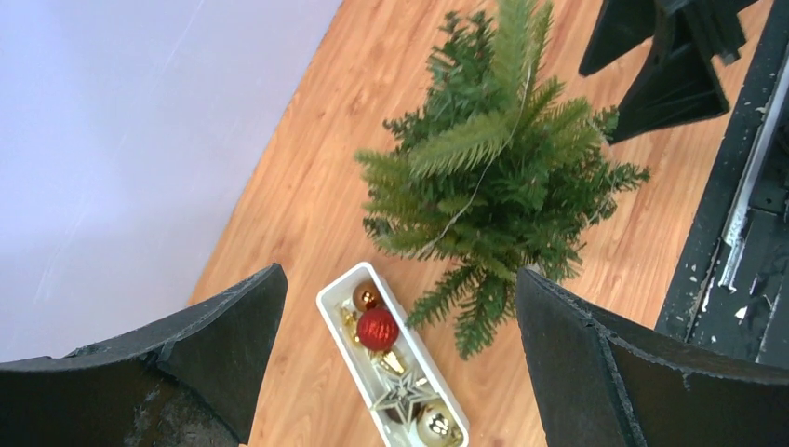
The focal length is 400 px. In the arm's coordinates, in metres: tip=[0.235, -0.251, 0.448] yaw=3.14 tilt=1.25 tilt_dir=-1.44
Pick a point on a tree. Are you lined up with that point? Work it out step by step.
Tree: pixel (497, 181)
Spot straight below the gripper: (487, 324)
Error right in the image ≈ 0.028 m
Error up in the image ≈ 0.074 m
Image right, in the arm's axes = (cos(yaw), sin(yaw)) = (cos(3.14), sin(3.14)) = (-1.000, 0.002)
Image up, in the arm's axes = (-sin(yaw), cos(yaw)) = (-0.002, -1.000)
Move = error right × image right + error up × image up = 0.028 × (-1.000, 0.002) + 0.074 × (-0.002, -1.000) = (-0.028, -0.074) m
New position = tip + move = (0.235, -0.251) + (-0.028, -0.074) = (0.207, -0.325) m
Length of the move = √((-0.028)² + (-0.074)²) = 0.079 m
Lined up (within 0.02 m)? 0.079 ≥ 0.02, so no
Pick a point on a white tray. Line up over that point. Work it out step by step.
White tray: pixel (373, 388)
Spot straight below the gripper: (487, 324)
Error right in the image ≈ -0.191 m
Error up in the image ≈ -0.062 m
Image right, in the arm's axes = (cos(yaw), sin(yaw)) = (cos(3.14), sin(3.14)) = (-1.000, 0.002)
Image up, in the arm's axes = (-sin(yaw), cos(yaw)) = (-0.002, -1.000)
Move = error right × image right + error up × image up = -0.191 × (-1.000, 0.002) + (-0.062) × (-0.002, -1.000) = (0.191, 0.062) m
New position = tip + move = (0.235, -0.251) + (0.191, 0.062) = (0.426, -0.189) m
Length of the move = √(0.191² + 0.062²) = 0.201 m
Lined up before moving (within 0.02 m)? 0.201 ≥ 0.02, so no
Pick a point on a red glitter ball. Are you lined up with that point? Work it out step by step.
Red glitter ball: pixel (376, 328)
Spot straight below the gripper: (487, 324)
Error right in the image ≈ -0.170 m
Error up in the image ≈ 0.015 m
Image right, in the arm's axes = (cos(yaw), sin(yaw)) = (cos(3.14), sin(3.14)) = (-1.000, 0.002)
Image up, in the arm's axes = (-sin(yaw), cos(yaw)) = (-0.002, -1.000)
Move = error right × image right + error up × image up = -0.170 × (-1.000, 0.002) + 0.015 × (-0.002, -1.000) = (0.170, -0.015) m
New position = tip + move = (0.235, -0.251) + (0.170, -0.015) = (0.405, -0.266) m
Length of the move = √(0.170² + (-0.015)²) = 0.171 m
Lined up (within 0.02 m)? 0.171 ≥ 0.02, so no
